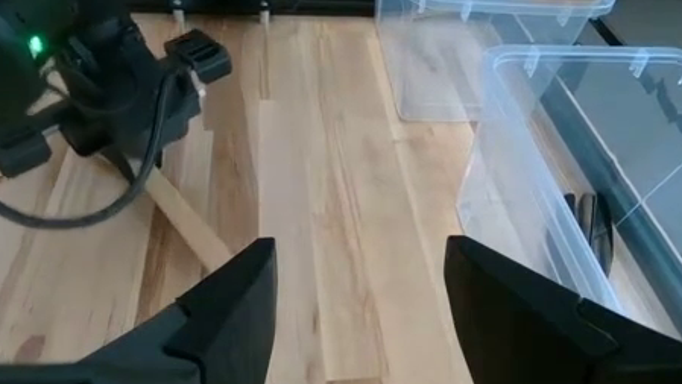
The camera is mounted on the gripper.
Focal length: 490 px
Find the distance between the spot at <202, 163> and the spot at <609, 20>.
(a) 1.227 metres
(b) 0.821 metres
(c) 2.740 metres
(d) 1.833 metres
(c)
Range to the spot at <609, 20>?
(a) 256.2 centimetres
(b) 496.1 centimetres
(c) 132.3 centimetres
(a)
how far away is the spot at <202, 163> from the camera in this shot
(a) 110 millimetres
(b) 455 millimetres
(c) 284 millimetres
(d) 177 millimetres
(b)
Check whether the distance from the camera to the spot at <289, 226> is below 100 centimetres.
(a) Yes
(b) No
(a)
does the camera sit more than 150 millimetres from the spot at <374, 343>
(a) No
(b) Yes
(b)
